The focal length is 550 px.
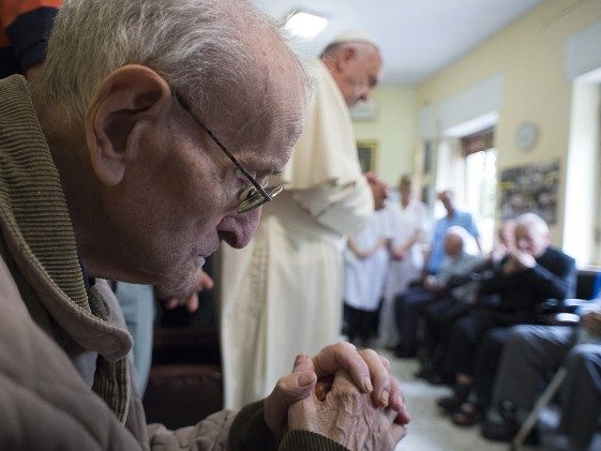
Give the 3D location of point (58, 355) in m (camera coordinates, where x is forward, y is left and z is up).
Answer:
(0.40, 0.18, -0.10)

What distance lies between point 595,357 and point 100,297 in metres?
2.49

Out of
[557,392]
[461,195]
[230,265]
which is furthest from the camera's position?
[461,195]

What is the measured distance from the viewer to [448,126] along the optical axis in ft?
22.7

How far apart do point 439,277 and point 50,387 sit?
480 cm

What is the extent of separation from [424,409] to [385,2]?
3.61m

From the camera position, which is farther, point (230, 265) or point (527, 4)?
point (527, 4)

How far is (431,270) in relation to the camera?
18.1ft

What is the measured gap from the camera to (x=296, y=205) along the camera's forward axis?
185 cm

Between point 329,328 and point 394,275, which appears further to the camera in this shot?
point 394,275

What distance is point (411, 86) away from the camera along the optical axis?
787cm

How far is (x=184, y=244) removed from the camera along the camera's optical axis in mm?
666

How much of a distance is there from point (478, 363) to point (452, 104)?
4202 millimetres

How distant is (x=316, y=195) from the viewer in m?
1.78

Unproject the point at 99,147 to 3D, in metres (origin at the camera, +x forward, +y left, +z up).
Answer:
(0.56, 0.21, 0.08)

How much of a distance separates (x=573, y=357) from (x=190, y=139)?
2552mm

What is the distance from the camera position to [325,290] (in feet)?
6.12

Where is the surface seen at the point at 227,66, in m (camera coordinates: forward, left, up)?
(0.61, 0.08, 0.18)

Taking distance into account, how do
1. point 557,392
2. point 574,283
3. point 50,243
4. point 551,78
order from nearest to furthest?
point 50,243 < point 557,392 < point 574,283 < point 551,78

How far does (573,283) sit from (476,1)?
2.83 metres

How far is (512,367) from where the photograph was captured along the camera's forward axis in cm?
304

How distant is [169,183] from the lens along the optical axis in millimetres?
611

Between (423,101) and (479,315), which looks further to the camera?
(423,101)
